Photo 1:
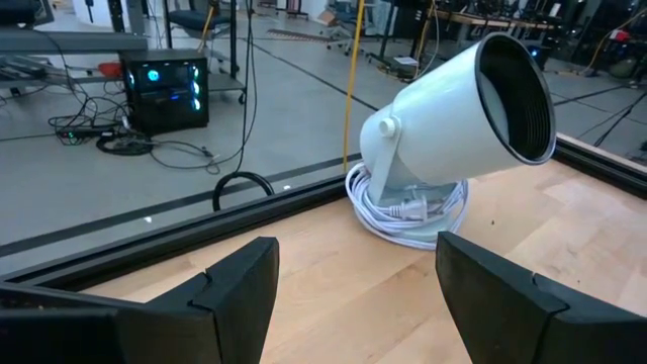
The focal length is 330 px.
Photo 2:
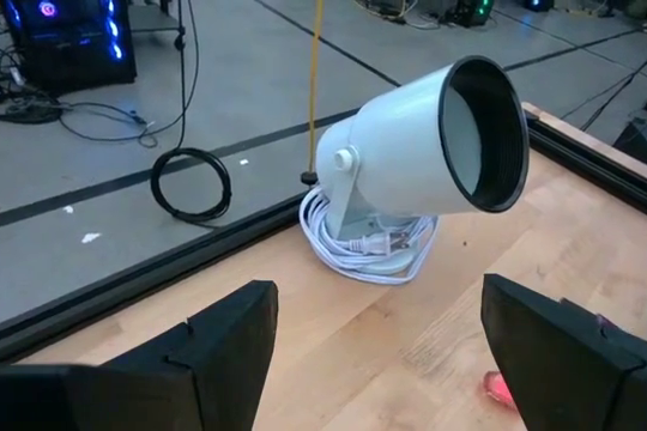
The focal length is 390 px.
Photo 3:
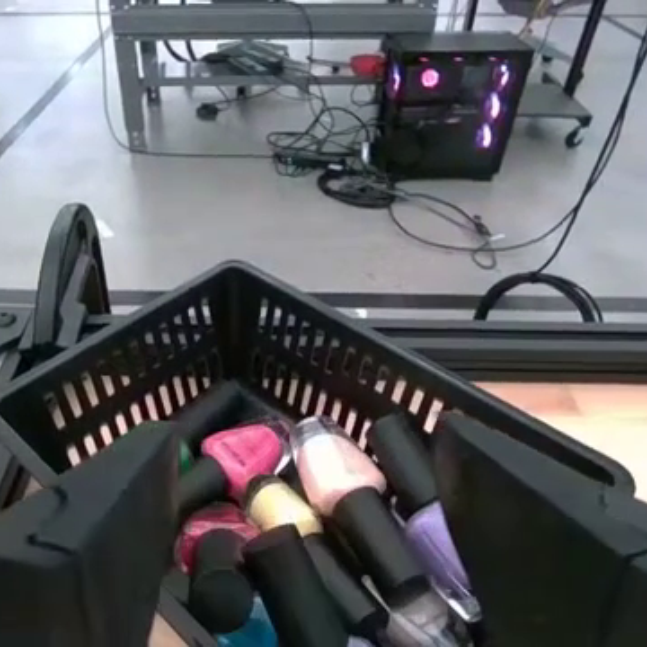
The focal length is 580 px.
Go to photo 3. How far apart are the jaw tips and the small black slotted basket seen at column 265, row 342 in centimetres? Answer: about 12.3cm
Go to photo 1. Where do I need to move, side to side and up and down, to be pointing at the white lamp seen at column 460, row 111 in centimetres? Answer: 8.8cm right; 2.4cm up
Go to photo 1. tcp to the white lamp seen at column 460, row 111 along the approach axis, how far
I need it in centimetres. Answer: about 14.7cm
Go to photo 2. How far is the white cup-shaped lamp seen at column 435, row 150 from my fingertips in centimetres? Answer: about 15.3cm
